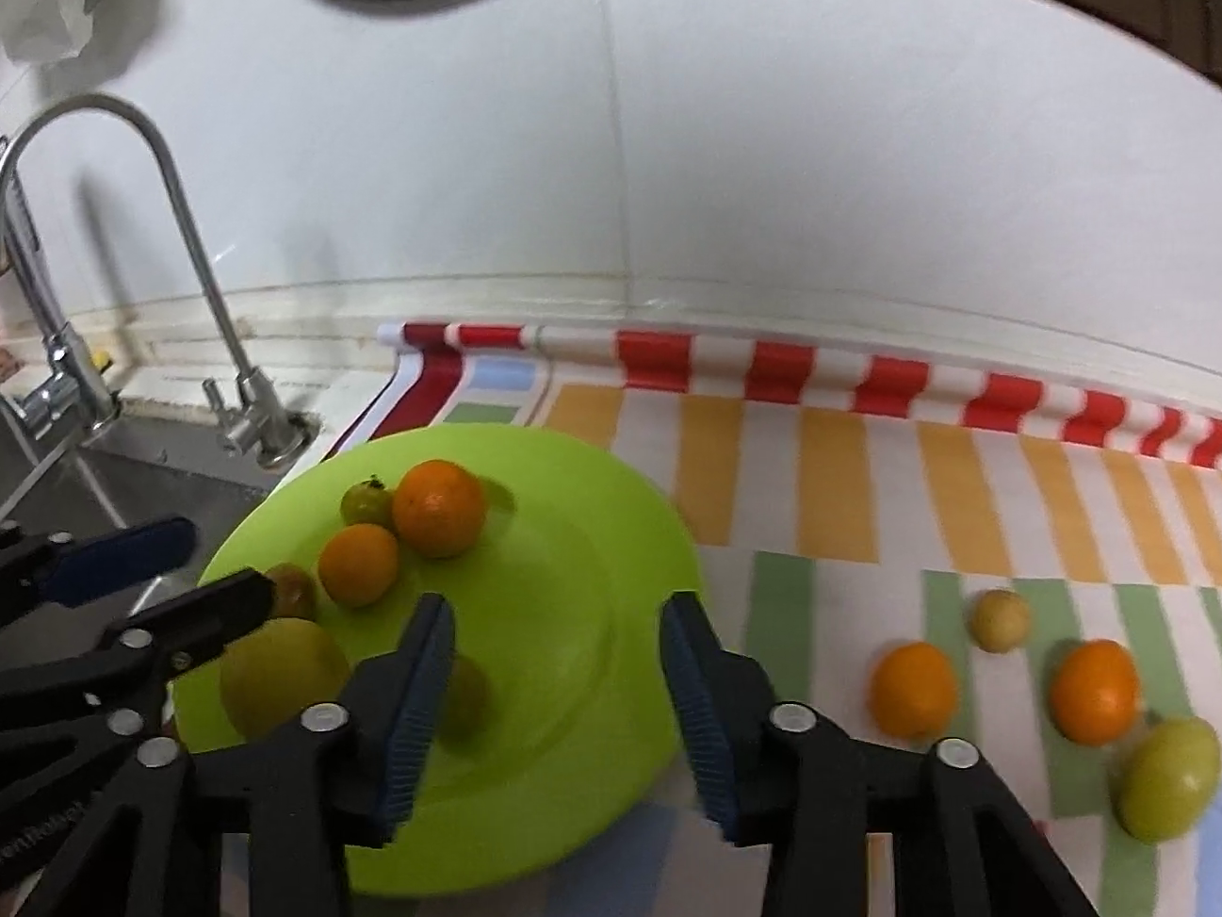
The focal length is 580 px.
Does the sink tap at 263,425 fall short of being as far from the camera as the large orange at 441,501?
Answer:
No.
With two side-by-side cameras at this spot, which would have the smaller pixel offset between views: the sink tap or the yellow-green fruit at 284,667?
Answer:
The sink tap.
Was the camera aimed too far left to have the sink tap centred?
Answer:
No.
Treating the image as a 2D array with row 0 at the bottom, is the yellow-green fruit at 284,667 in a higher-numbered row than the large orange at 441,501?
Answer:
No.
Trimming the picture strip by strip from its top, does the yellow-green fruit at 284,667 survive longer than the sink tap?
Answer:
Yes.
